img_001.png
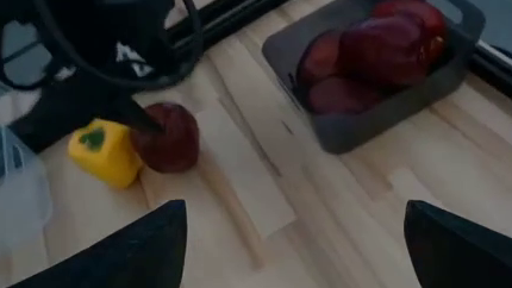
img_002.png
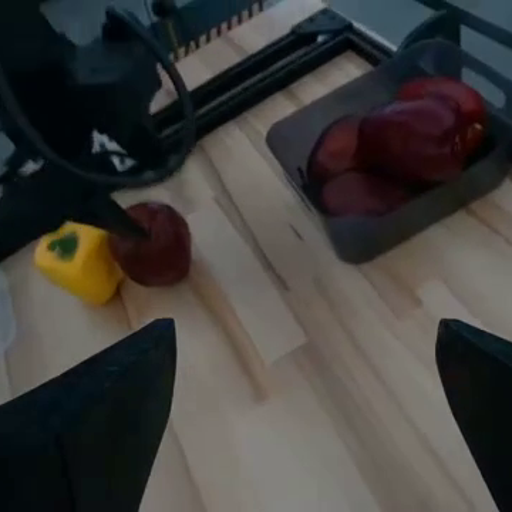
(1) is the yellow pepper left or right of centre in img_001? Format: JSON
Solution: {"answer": "left"}
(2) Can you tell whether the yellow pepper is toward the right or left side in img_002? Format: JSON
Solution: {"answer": "left"}
